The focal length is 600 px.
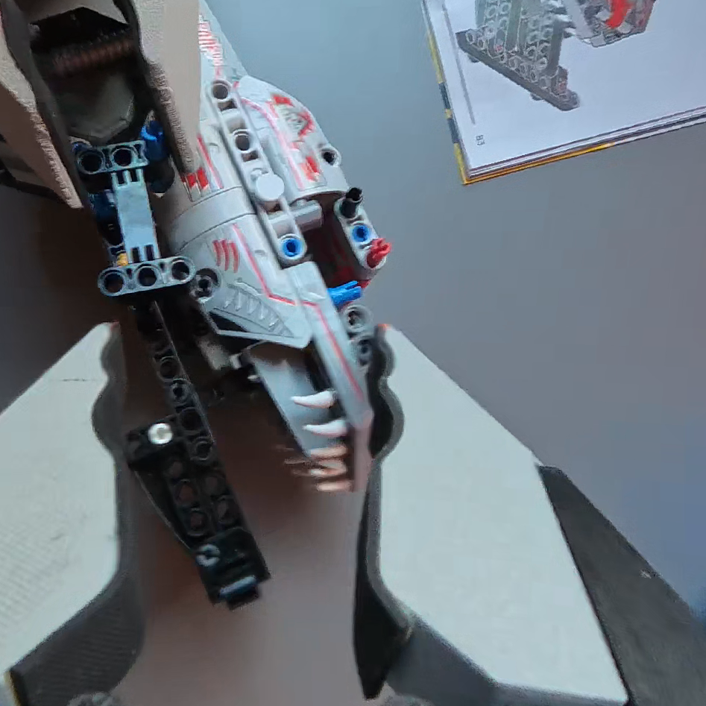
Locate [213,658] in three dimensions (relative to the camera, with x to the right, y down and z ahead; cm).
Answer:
(-5.3, 11.4, 21.1)

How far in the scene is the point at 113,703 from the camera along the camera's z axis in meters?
0.06

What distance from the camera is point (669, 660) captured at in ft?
0.23

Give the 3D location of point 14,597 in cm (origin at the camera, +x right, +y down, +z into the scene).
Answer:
(-4.0, 2.9, 6.3)

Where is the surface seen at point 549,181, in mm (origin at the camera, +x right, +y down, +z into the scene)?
(65, -59, 231)

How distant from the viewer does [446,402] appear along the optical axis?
0.364ft

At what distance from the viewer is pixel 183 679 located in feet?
0.69

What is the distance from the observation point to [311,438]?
15.3 cm

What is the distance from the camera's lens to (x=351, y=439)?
0.15 meters

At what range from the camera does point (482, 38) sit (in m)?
0.23

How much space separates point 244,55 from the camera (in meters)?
0.22

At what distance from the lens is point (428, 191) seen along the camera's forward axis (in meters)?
0.23

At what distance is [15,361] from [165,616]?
11.2cm
